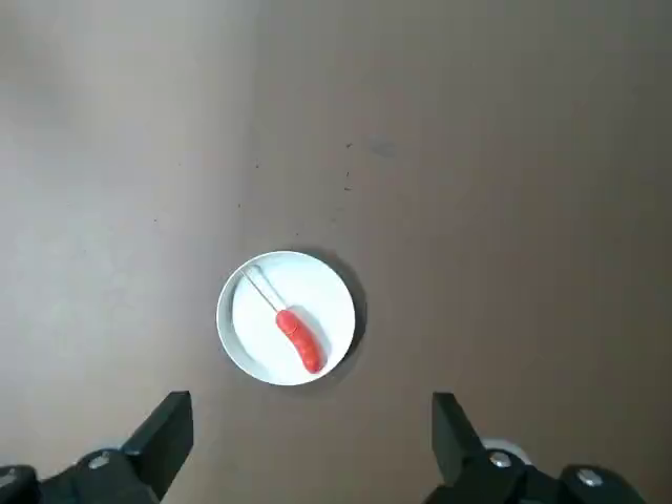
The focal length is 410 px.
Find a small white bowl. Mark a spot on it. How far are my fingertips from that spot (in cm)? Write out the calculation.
Where the fingertips would meet: pixel (315, 396), depth ≈ 15.6 cm
Small white bowl: pixel (309, 288), depth ≈ 54.4 cm
Forward = object depth - fingertip depth = 54.4 - 15.6 = 38.8 cm
Right of the fingertips ≈ -2.9 cm
Down from the fingertips ≈ -0.9 cm
Straight-line distance = √(forward² + right² + down²) = √(38.8² + (-2.9)² + (-0.9)²) = 38.9 cm
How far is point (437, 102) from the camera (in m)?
0.515
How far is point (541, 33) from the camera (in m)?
0.501
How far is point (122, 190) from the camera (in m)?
0.537
